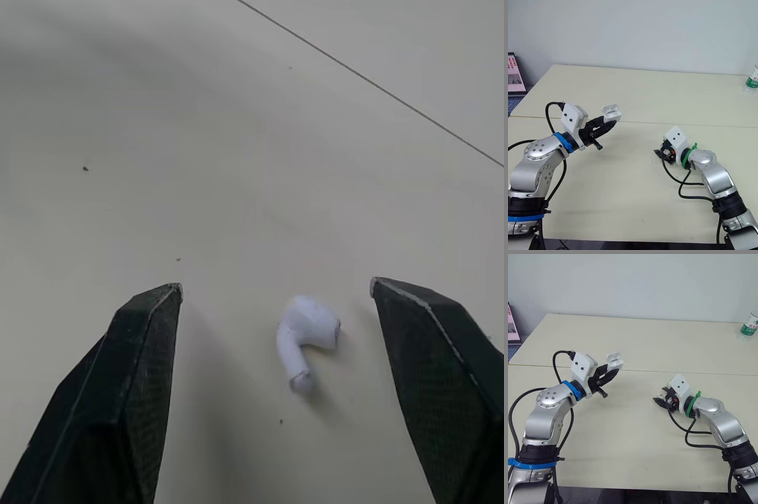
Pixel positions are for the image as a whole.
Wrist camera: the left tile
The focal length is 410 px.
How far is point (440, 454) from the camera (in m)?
0.069
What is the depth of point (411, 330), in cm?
8.1
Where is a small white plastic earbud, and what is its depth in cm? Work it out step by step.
Location: (305, 339)
Edge pixels: (285, 371), (325, 305)
Size in the image = sqrt((325 - 285)^2 + (371 - 305)^2) = 77 px
Actual size: about 2.1 cm
Depth = focal length * actual size / size in the image = 410 * 2.1 / 77 = 11.2 cm
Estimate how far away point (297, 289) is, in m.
0.119
